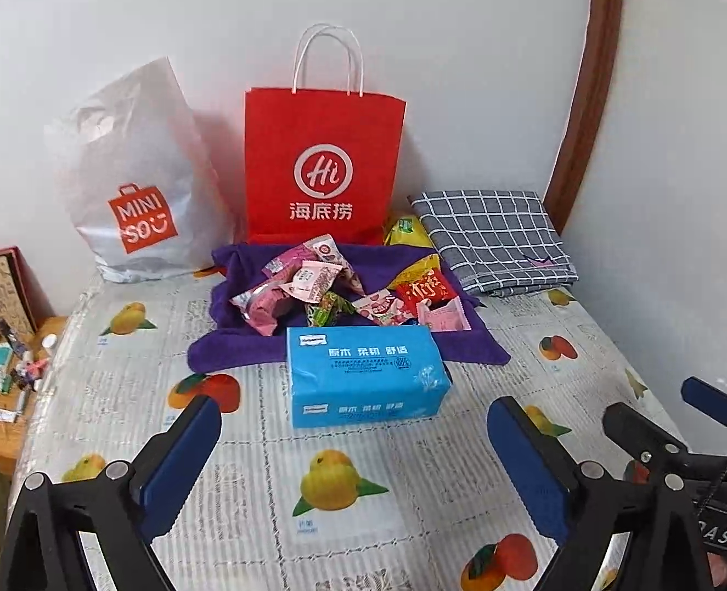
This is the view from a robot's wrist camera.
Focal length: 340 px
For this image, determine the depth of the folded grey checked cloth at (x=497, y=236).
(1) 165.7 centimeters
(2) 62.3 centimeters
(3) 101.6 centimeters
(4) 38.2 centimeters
2
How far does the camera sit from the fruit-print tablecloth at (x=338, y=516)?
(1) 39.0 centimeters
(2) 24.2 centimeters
2
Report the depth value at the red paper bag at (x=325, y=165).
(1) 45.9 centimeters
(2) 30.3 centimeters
1
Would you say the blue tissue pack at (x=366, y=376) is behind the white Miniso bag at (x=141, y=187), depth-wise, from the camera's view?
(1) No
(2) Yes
1
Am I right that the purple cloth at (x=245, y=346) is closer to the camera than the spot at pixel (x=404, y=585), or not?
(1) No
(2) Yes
1
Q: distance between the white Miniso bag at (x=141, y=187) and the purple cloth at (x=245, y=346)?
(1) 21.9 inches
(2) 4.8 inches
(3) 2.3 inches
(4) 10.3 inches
4
